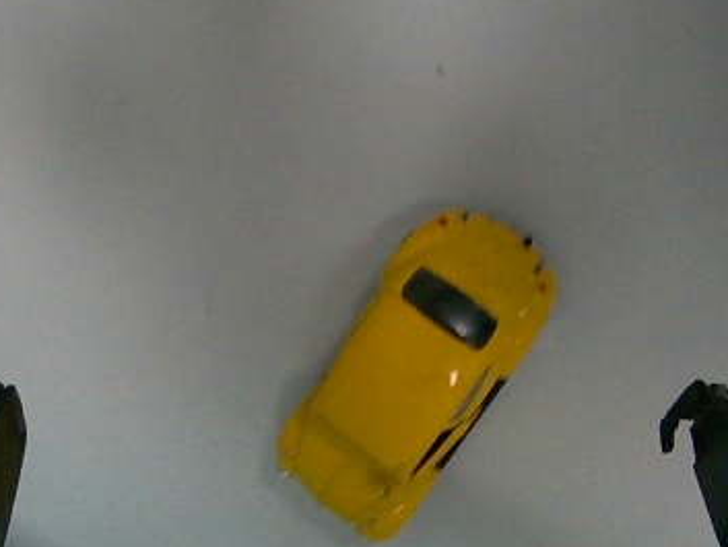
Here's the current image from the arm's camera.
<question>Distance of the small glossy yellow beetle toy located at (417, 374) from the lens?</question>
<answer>0.222 m or so.</answer>
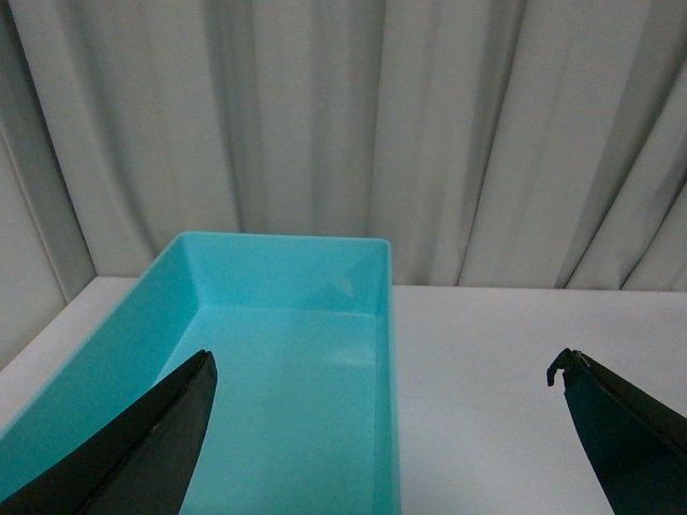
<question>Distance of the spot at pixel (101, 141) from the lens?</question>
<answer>0.474 m or so.</answer>
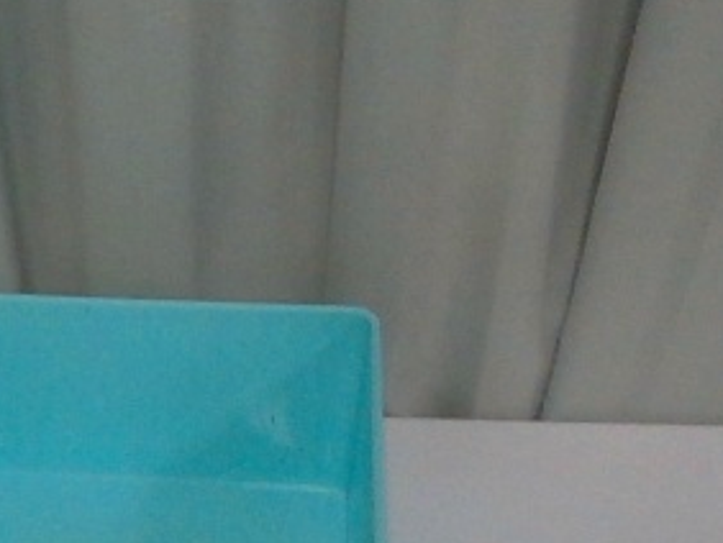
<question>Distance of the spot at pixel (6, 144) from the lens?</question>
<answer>0.494 m or so.</answer>
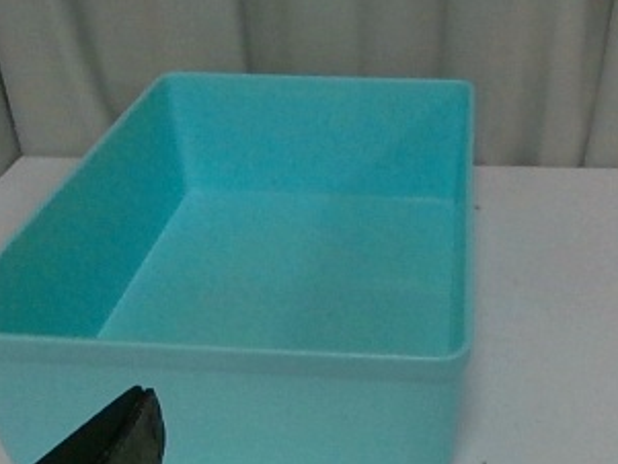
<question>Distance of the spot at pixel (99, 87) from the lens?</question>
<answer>0.688 m or so.</answer>
